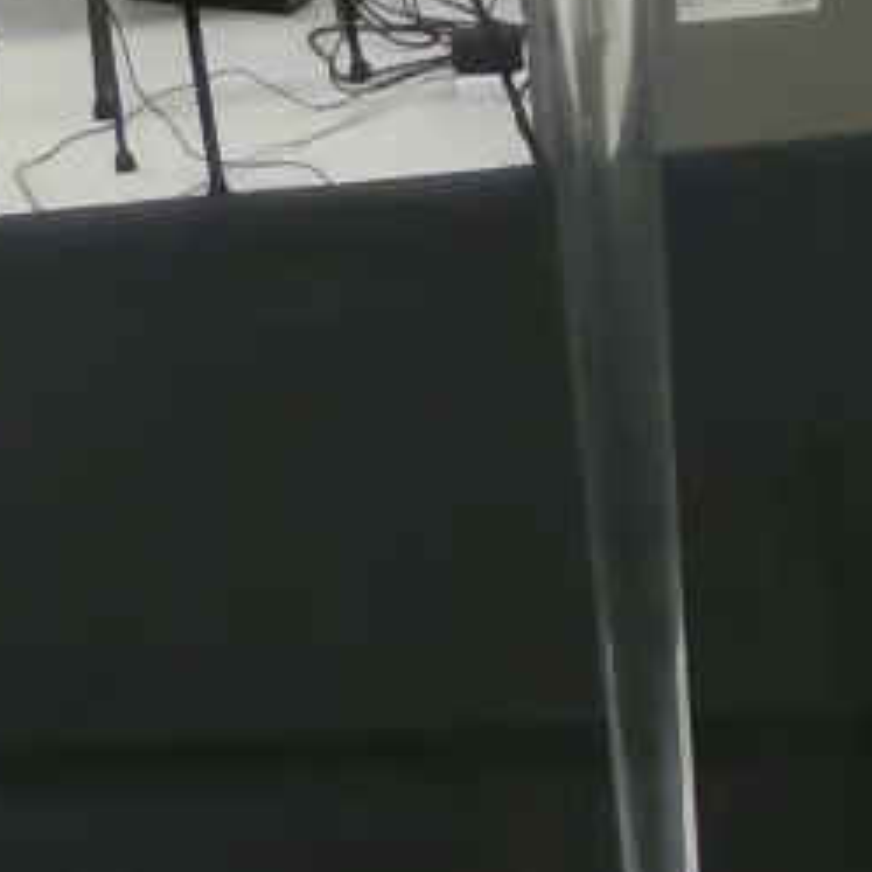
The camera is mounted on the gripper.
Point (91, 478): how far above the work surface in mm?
0 mm

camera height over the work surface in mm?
348 mm

